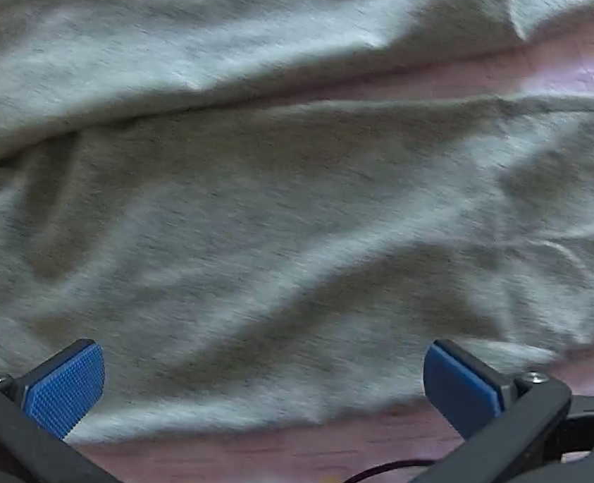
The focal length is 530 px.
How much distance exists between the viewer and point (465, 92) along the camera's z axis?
1.060 feet

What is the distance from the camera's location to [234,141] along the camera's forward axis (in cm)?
31.7

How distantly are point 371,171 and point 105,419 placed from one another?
0.697ft

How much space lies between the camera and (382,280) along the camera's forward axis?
0.285 m

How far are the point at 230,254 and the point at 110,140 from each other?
0.105 meters

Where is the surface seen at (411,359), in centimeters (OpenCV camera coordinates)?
(6.2, 6.3, 27.6)

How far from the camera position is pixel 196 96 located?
311 millimetres

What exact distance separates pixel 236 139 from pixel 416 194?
112mm

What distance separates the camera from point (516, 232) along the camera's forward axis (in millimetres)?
290

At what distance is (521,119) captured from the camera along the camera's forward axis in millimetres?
307

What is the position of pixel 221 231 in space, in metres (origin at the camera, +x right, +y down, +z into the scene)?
(-0.044, -0.006, 0.305)

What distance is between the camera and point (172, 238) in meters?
0.305

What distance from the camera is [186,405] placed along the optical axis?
0.282m

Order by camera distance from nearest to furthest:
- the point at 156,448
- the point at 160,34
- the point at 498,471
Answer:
the point at 498,471
the point at 156,448
the point at 160,34

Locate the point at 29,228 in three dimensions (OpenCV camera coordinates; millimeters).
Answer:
(-170, -8, 309)

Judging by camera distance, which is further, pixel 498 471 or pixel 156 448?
pixel 156 448

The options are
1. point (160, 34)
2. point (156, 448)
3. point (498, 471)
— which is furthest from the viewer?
point (160, 34)

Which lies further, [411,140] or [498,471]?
[411,140]

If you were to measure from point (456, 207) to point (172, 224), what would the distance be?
0.539ft

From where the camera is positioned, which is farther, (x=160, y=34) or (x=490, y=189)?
(x=160, y=34)

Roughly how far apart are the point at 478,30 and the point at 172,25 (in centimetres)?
21.2

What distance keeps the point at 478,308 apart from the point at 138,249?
197mm

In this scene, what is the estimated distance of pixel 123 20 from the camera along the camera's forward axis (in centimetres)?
35.6
